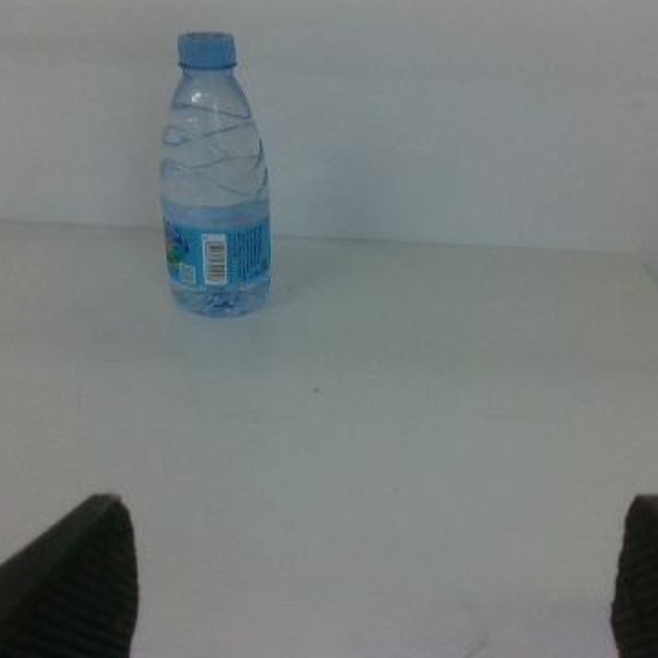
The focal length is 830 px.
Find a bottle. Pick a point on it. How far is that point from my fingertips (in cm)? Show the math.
Where the fingertips would meet: at (383, 549), depth ≈ 11.9 cm
Bottle: at (214, 176), depth ≈ 48.3 cm
Ahead = object depth - fingertip depth = 48.3 - 11.9 = 36.4 cm
Right of the fingertips ≈ -7.8 cm
Down from the fingertips ≈ -12.1 cm
Distance = sqrt(ahead^2 + right^2 + down^2) = sqrt(36.4^2 + (-7.8)^2 + (-12.1)^2) = 39.1 cm
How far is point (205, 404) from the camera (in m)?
0.44
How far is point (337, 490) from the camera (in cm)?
38.0
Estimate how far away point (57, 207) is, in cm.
65.7
